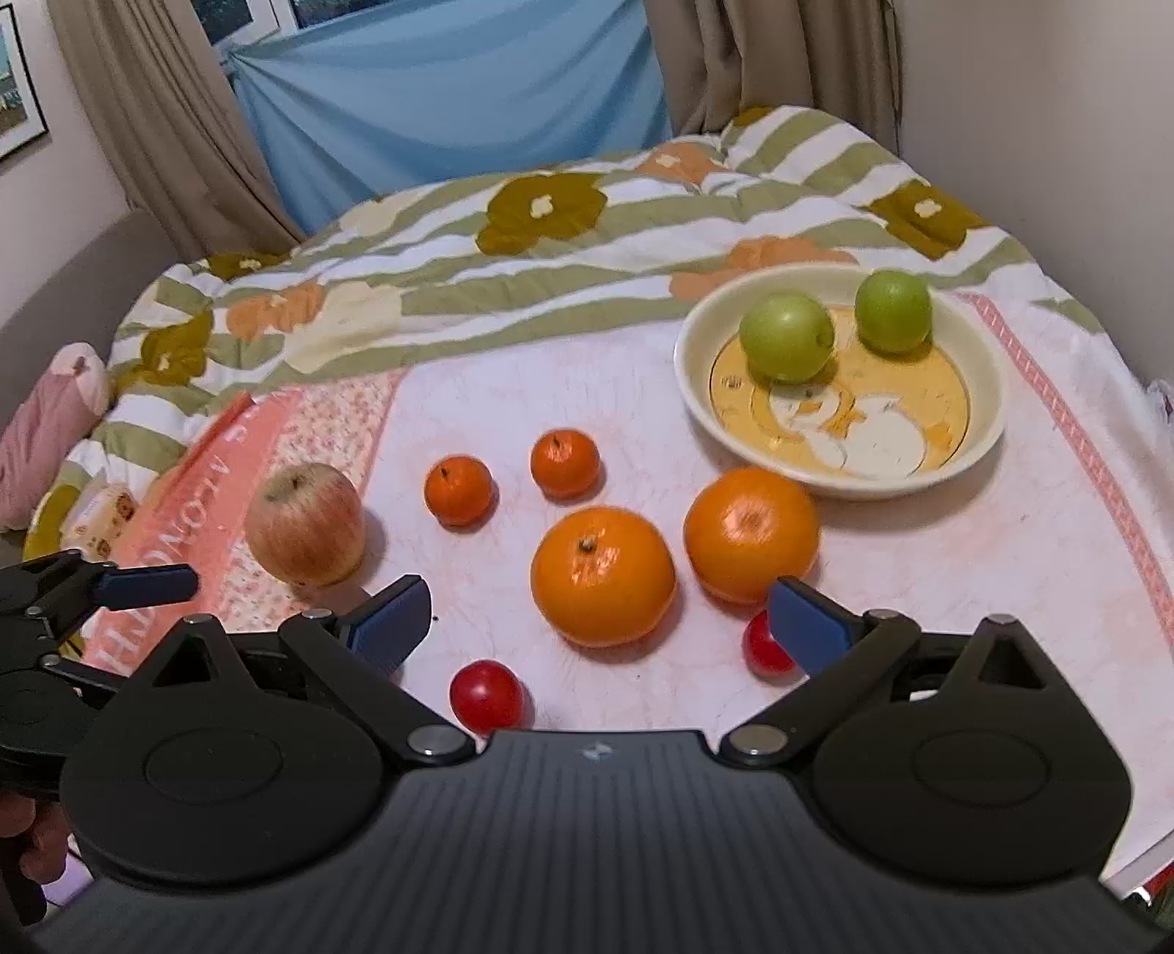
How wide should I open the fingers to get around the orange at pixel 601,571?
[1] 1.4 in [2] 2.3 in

2

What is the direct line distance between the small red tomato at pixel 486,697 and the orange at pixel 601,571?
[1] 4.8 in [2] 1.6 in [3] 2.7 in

3

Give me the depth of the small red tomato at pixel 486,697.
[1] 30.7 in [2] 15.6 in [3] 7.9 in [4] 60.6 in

3

